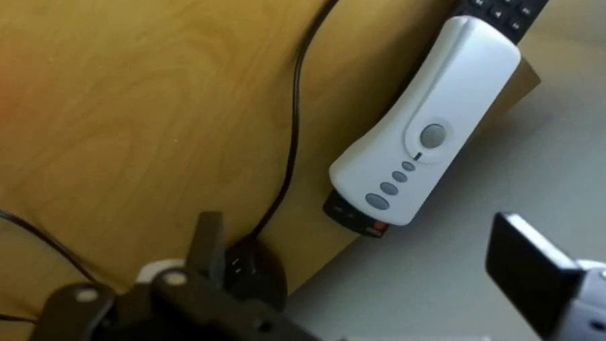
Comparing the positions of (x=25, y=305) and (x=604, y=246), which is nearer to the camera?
(x=604, y=246)

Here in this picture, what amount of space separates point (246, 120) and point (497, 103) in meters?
0.18

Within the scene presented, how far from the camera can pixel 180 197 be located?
0.35 m

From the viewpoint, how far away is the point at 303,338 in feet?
0.29

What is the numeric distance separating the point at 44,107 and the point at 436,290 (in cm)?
29.0

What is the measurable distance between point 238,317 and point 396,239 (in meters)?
0.31

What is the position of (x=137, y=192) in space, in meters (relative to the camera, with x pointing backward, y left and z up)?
(-0.348, 0.120, -0.016)

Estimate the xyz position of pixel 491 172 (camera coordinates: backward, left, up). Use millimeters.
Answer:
(-371, -136, -2)

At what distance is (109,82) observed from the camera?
1.035 feet

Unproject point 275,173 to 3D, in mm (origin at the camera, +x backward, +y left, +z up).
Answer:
(-358, 21, -2)

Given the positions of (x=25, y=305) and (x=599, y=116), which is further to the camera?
(x=25, y=305)

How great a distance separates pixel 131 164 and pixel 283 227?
0.12m

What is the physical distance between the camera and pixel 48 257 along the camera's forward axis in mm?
357

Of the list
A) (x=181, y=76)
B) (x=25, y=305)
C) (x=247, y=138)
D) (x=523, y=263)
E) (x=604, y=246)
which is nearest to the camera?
(x=523, y=263)

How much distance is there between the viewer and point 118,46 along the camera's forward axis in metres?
0.31

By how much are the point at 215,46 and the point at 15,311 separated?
0.26 metres

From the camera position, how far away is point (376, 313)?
1.187ft

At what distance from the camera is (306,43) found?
322 millimetres

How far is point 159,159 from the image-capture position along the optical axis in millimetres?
340

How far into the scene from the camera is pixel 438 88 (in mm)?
291

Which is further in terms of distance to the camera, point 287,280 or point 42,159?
point 287,280

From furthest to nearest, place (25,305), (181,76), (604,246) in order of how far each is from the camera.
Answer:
(25,305) → (181,76) → (604,246)

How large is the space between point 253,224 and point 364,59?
144 mm
